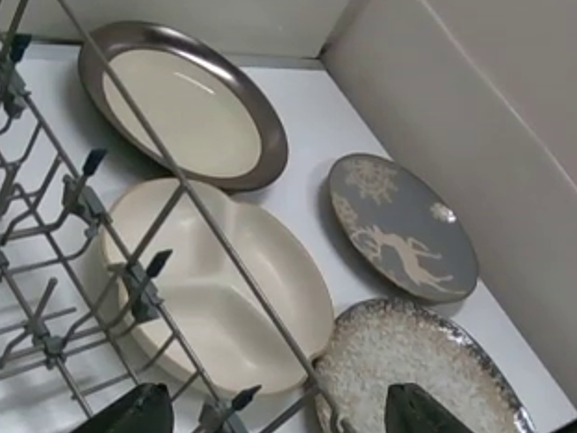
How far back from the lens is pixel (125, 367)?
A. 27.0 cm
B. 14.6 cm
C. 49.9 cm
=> C. 49.9 cm
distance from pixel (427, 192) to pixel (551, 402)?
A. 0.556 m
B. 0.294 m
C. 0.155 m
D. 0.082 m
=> B. 0.294 m
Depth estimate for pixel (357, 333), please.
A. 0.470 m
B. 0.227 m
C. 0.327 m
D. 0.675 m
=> D. 0.675 m
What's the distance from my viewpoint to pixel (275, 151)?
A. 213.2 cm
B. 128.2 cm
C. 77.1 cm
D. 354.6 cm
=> C. 77.1 cm
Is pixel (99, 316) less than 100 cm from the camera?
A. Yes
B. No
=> A. Yes
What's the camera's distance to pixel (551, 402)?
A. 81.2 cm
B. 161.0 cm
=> A. 81.2 cm
